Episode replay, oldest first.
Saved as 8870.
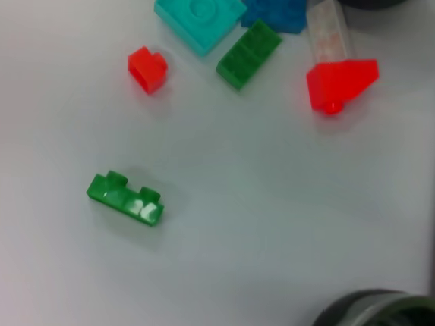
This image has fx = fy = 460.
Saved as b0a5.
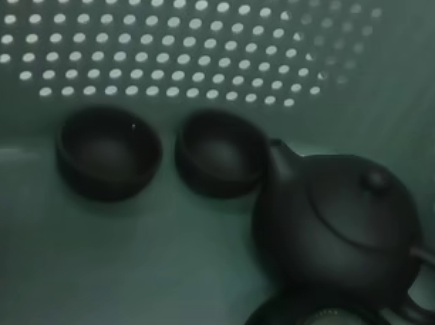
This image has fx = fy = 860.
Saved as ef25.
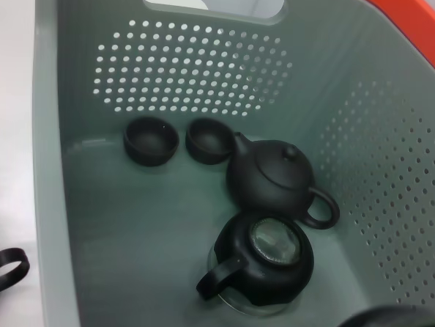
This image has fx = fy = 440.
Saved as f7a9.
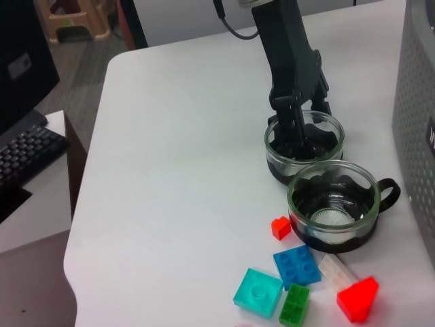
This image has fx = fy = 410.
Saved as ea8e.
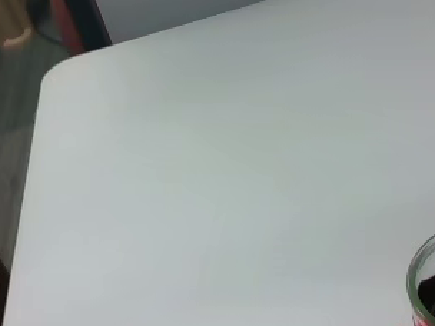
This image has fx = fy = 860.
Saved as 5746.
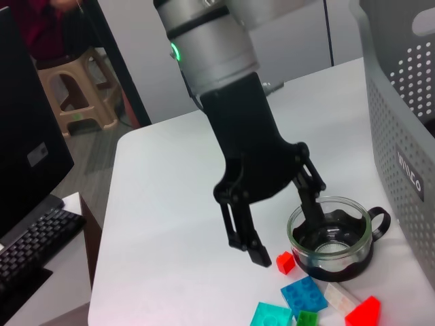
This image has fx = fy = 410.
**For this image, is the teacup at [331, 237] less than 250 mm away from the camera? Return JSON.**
{"result": false}

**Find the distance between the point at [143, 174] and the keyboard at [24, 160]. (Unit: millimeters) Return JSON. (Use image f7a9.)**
{"result_mm": 438}

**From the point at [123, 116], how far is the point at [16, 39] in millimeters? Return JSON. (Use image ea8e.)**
{"result_mm": 2067}

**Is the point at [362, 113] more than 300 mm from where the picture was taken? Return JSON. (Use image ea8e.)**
{"result": true}

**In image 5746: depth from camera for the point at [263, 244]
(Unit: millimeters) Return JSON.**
{"result_mm": 445}

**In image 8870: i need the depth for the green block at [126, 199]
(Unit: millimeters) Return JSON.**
{"result_mm": 196}

